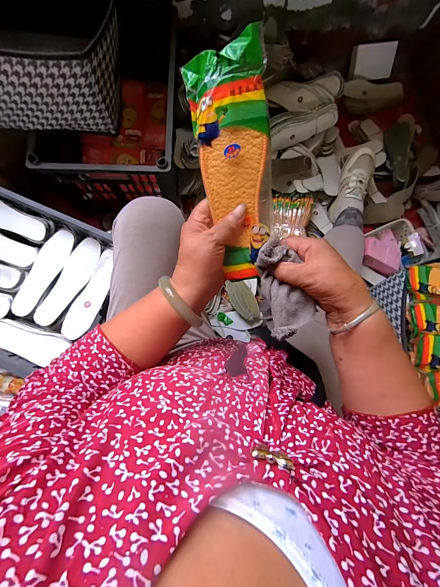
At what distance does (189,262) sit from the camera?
0.28 m

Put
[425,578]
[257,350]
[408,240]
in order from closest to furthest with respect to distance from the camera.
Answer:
[425,578], [257,350], [408,240]

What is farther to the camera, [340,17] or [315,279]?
[340,17]

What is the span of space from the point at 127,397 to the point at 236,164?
257 millimetres

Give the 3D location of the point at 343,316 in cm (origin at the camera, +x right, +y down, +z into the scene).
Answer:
(14.1, 2.6, 29.0)

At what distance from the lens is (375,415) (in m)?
0.28

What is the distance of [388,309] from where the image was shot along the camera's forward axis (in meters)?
0.58

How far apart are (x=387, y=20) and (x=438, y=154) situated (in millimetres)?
501

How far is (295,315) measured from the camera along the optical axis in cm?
30.5

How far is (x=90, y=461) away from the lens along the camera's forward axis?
0.17 meters

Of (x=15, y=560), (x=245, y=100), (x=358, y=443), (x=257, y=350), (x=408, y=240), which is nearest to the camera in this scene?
(x=15, y=560)

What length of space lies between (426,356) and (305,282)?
38.6 centimetres

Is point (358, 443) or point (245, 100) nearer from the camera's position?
point (358, 443)

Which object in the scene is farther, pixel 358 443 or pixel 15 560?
pixel 358 443

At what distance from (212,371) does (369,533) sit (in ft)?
0.61

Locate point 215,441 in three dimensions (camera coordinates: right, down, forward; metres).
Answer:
(-0.003, 0.107, 0.184)

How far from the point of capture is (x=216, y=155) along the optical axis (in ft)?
0.89

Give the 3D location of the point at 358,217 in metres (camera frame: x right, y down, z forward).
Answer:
(0.409, -0.224, 0.752)

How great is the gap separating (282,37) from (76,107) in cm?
78.3

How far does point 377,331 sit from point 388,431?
0.354 feet

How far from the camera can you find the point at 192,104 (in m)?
0.27

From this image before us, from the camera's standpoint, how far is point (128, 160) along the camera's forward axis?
0.81 metres

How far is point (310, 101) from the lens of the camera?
31.91 inches
